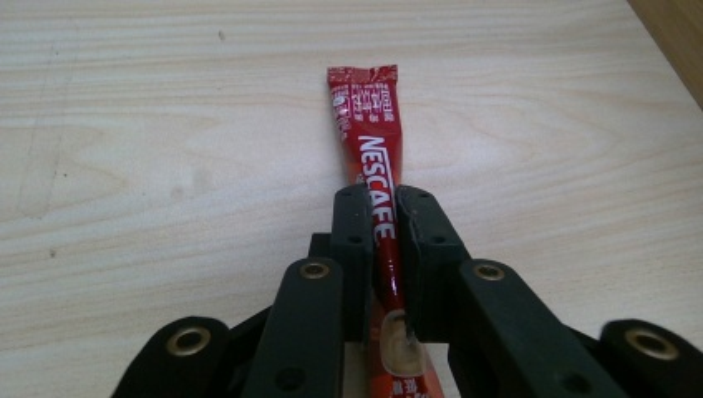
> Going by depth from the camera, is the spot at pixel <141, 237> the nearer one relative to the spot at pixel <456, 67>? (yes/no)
yes
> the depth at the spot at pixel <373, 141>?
102 millimetres
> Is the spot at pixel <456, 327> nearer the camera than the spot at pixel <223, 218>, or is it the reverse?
the spot at pixel <456, 327>
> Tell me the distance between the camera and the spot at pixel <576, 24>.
169 millimetres
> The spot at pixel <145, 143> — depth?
126 millimetres
